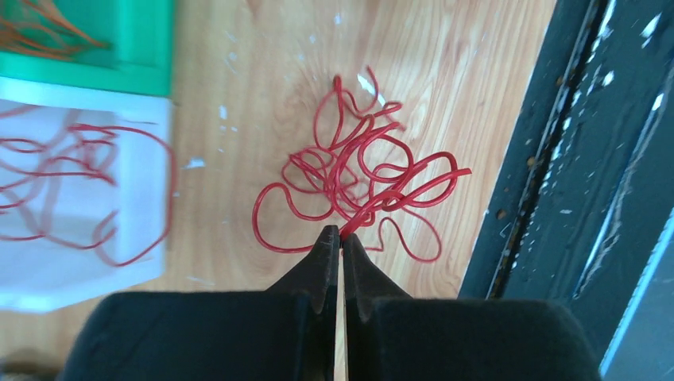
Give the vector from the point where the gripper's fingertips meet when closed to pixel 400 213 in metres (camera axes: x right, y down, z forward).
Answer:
(0.045, -0.003, 0.120)

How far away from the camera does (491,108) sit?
25.4 cm

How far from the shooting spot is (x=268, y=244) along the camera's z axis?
267 mm

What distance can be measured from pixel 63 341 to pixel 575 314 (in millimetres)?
435

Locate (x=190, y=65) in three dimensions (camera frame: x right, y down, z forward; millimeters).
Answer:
(-103, -87, 230)

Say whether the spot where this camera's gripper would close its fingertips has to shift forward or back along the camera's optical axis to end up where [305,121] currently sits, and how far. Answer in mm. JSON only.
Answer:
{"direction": "forward", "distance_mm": 96}

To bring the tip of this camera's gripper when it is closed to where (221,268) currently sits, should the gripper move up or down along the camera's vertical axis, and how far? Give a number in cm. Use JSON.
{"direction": "down", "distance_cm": 4.0}

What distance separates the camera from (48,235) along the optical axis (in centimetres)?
24.3

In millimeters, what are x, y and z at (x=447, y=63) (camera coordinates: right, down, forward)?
(75, -93, 243)

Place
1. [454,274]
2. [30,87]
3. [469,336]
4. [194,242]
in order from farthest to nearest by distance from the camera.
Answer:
[454,274], [194,242], [30,87], [469,336]

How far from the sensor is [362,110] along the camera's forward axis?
0.809 ft

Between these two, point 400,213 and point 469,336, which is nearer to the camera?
point 469,336

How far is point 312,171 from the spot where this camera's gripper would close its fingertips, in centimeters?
11.4

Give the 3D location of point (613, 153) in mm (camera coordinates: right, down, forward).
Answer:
(215, -32, 270)

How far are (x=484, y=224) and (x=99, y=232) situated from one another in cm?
29.9

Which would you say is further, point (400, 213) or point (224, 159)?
point (400, 213)

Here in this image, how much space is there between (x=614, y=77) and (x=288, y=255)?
0.283m

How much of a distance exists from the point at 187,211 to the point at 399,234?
6.41 inches

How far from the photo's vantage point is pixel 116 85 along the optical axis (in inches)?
7.12

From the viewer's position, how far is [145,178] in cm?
20.9

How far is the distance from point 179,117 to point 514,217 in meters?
0.272

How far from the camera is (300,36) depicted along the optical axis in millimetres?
231

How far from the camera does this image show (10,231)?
0.240 meters

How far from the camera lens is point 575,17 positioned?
24.6cm

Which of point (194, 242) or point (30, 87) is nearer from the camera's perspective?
point (30, 87)

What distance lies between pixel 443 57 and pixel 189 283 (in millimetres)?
257

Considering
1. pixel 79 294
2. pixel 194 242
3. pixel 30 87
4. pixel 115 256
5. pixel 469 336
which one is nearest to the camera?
pixel 469 336
